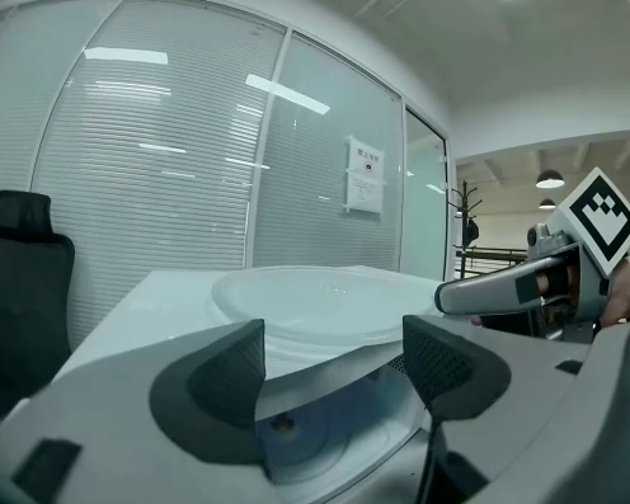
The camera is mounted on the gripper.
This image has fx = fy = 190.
[INFO] farther of pixel (191, 103) and pixel (471, 234): pixel (471, 234)
[INFO] distance pixel (292, 130) to pixel (485, 107): 2247 millimetres
[INFO] pixel (292, 130) camera range: 864 millimetres
[INFO] measured distance pixel (471, 234) to pixel (475, 297): 2056 millimetres
[INFO] pixel (485, 107) observed depth: 1256 millimetres
